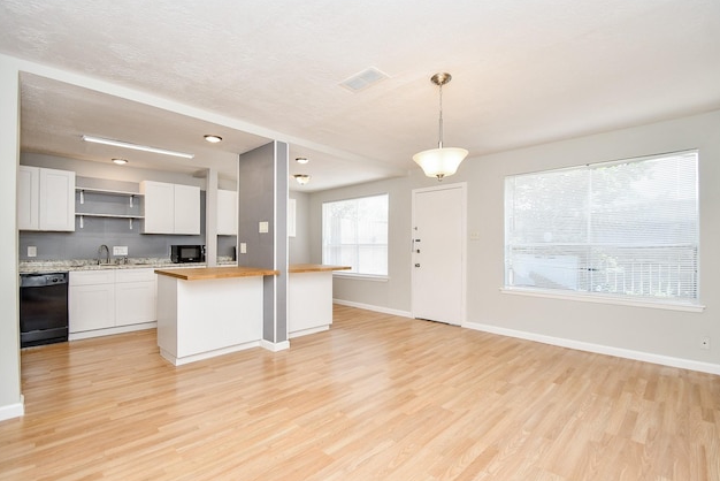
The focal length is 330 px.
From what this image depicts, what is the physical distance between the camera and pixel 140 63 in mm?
2437

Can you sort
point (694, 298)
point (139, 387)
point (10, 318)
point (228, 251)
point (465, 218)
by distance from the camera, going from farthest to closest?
point (228, 251)
point (465, 218)
point (694, 298)
point (139, 387)
point (10, 318)

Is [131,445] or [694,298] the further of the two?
[694,298]

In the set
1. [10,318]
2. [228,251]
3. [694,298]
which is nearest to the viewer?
[10,318]

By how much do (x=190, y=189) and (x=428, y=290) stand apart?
13.9 feet

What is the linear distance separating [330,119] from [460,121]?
137cm

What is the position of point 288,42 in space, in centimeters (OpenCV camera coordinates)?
(-47, -129, 218)

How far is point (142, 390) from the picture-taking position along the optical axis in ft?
9.13

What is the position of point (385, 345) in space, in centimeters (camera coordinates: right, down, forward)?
(32, 130, 410)

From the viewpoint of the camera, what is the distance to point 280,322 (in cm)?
394

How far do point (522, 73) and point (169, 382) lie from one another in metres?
3.90

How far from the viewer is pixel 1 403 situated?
7.47 feet

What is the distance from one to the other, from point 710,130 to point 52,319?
24.4ft

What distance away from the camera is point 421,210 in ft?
18.3

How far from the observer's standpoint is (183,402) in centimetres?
259

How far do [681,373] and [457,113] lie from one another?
11.0ft

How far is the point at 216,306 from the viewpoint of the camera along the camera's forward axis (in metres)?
3.65

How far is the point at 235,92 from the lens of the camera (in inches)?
114

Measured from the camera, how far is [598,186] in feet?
12.9

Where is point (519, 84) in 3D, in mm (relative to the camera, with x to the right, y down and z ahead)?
(1299, -1270, 2731)

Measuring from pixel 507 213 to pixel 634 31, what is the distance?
9.14ft

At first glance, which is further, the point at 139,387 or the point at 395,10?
the point at 139,387

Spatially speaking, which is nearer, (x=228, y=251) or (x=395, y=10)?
(x=395, y=10)
